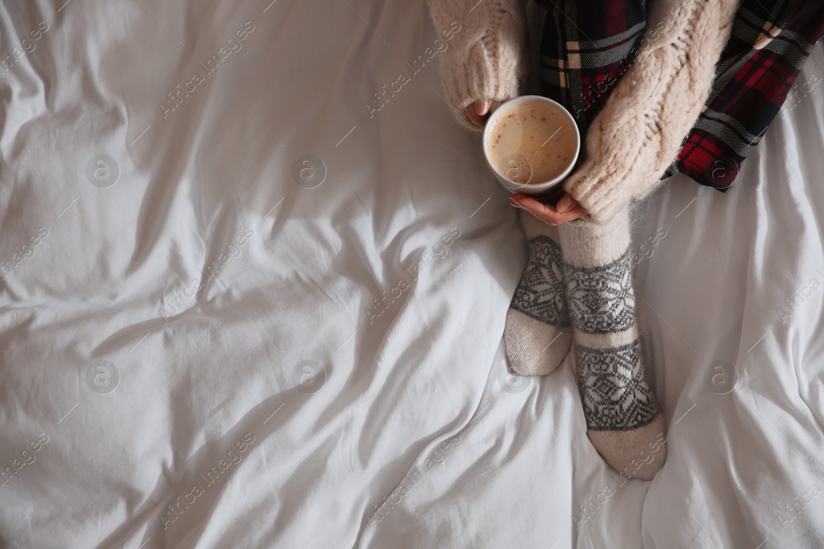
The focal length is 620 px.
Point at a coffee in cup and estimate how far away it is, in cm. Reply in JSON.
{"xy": [531, 144], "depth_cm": 57.1}
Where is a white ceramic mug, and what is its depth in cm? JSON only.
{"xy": [531, 185], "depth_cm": 54.9}
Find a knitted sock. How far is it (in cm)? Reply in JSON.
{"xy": [610, 347], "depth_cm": 69.8}
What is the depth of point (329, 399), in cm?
65.3
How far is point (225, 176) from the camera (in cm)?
74.5
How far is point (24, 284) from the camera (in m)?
0.699
